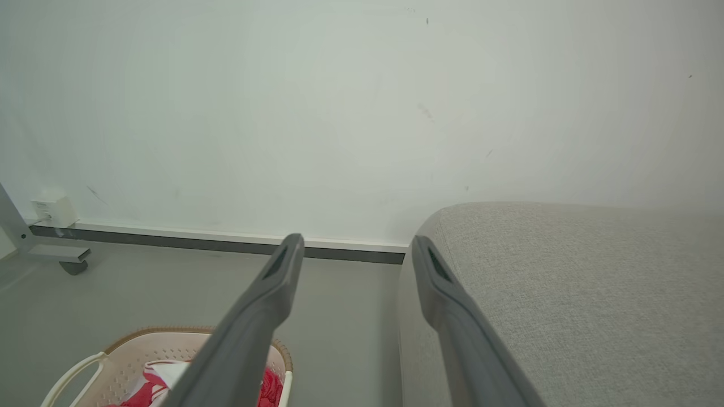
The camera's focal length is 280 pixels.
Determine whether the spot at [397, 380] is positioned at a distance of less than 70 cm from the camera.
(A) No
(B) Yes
B
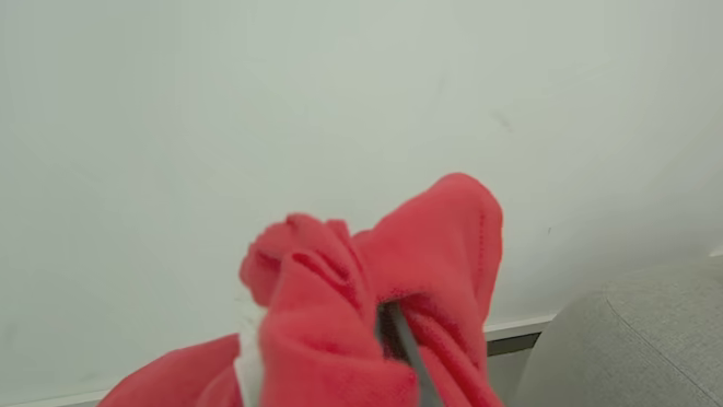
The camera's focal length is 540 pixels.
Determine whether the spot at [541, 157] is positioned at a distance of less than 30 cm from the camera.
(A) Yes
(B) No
B
